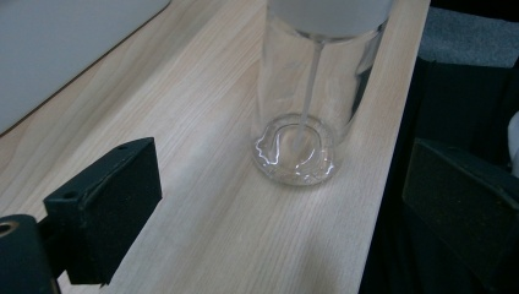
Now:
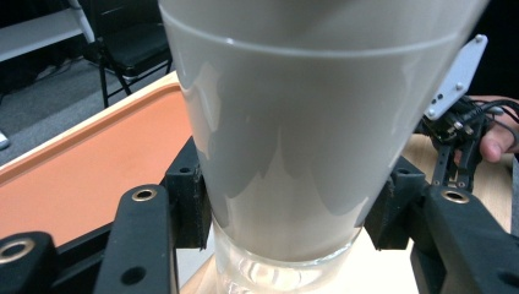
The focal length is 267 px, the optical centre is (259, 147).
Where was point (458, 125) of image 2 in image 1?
out of view
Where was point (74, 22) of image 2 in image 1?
out of view
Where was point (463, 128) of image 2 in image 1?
out of view
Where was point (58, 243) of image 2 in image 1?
out of view
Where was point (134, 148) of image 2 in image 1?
out of view
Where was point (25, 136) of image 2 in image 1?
out of view
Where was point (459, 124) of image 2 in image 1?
out of view
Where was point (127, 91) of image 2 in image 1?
out of view
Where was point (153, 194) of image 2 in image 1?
out of view
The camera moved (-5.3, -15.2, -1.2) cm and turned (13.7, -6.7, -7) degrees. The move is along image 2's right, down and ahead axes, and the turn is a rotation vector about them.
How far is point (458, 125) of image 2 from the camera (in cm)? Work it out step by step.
Same point in image 1: out of view, so can't triangulate
Estimated depth ≈ 27.0 cm
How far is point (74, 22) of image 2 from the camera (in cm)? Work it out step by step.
Same point in image 1: out of view, so can't triangulate
Estimated depth ≈ 173.2 cm
